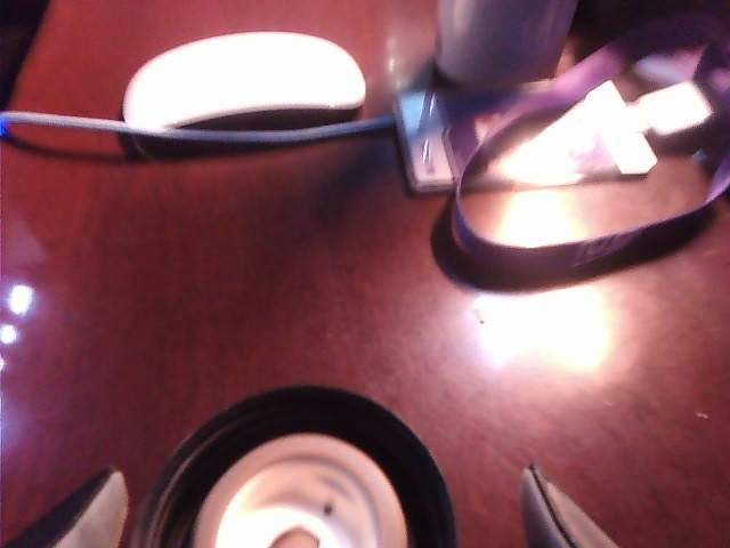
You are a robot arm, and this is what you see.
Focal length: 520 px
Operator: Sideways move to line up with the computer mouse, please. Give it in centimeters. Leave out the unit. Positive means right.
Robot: -5.4
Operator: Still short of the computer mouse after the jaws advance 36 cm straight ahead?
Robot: No
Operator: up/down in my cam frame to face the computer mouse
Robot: up
